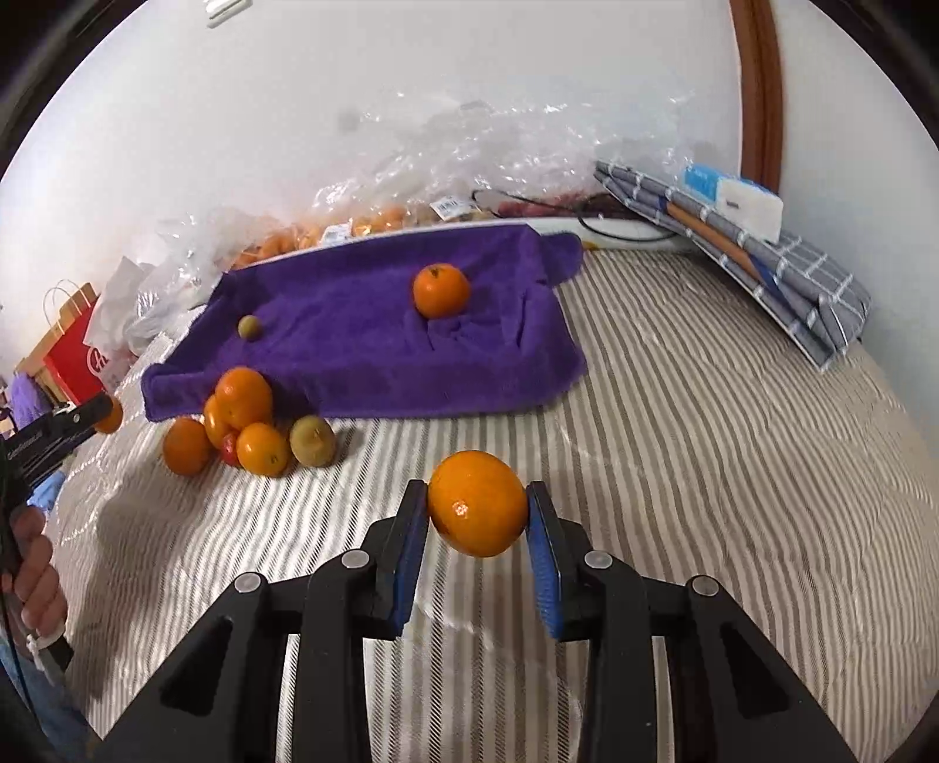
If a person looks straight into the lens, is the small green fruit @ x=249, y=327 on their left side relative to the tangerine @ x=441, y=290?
no

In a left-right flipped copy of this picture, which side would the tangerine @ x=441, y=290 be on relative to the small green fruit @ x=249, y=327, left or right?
left

